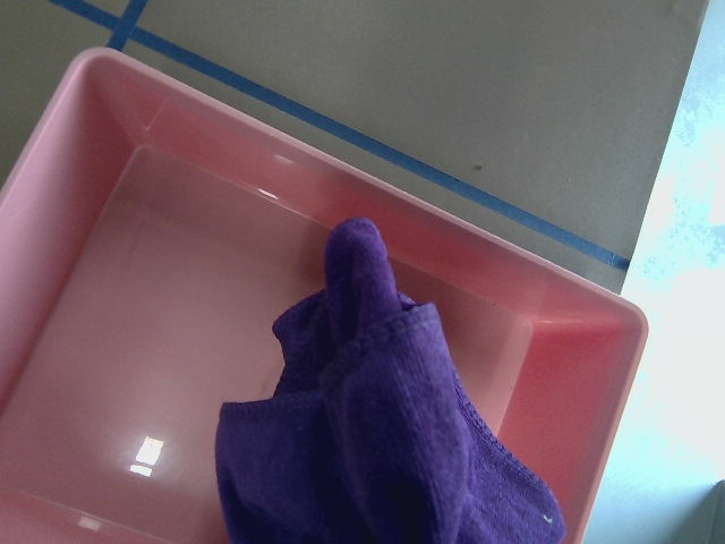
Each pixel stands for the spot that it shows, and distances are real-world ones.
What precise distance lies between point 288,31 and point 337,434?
31.7 centimetres

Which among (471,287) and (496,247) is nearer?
(496,247)

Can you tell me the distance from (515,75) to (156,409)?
0.35 metres

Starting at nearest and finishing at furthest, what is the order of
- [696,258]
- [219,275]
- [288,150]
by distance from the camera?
[288,150] → [219,275] → [696,258]

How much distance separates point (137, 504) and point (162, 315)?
0.12m

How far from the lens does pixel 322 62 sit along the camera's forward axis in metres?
0.37

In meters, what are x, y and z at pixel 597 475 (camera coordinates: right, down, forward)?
(0.127, 0.112, 0.285)

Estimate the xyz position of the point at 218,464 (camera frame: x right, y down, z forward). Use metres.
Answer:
(-0.046, 0.061, 0.165)

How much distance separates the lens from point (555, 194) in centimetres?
40.4

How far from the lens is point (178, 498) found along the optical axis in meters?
0.33

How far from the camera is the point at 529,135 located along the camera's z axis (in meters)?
0.40

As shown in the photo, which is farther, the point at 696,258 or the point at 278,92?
the point at 696,258

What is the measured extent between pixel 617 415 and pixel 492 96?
0.24 m

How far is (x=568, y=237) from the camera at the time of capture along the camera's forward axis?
0.40 m

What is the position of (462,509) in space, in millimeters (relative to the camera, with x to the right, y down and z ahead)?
(25, 60, 130)

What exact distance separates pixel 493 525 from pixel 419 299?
23.1 centimetres

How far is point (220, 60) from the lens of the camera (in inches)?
14.12

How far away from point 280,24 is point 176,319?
21.6 cm

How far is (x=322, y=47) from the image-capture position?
0.38m

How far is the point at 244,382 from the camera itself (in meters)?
0.34

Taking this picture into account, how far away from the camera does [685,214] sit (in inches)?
16.86

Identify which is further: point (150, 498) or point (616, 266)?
point (616, 266)

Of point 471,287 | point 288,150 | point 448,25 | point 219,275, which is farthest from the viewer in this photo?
point 448,25
